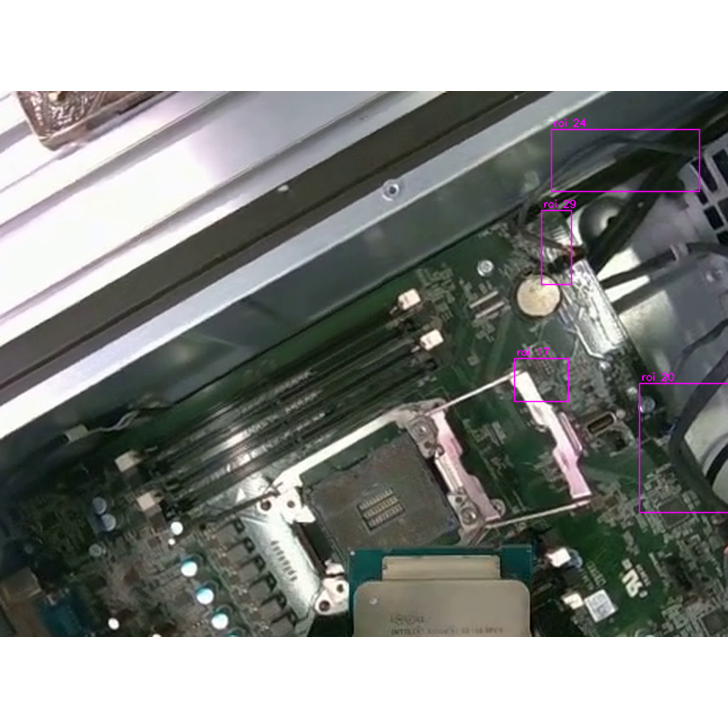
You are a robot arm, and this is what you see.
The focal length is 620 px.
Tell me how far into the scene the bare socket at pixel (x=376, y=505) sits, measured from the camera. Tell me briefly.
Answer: Roughly 29.3cm from the viewpoint.
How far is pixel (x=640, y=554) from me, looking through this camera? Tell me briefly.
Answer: The camera is 28.8cm from pixel (x=640, y=554).
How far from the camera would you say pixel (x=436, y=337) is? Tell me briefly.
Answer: It's about 27.9cm away.
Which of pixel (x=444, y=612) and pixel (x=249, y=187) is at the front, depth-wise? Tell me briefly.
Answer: Pixel (x=444, y=612) is nearer the lens.
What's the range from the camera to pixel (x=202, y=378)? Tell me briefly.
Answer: It's 30.0cm away.
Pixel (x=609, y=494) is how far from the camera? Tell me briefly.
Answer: I'd estimate 29.0cm.
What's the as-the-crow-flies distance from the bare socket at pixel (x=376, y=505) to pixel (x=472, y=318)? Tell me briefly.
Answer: That's roughly 10.0cm.
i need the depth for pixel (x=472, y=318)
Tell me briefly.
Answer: 29.6cm or so.
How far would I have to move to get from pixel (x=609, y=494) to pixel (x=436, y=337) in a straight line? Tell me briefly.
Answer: Looks like 11.5cm.
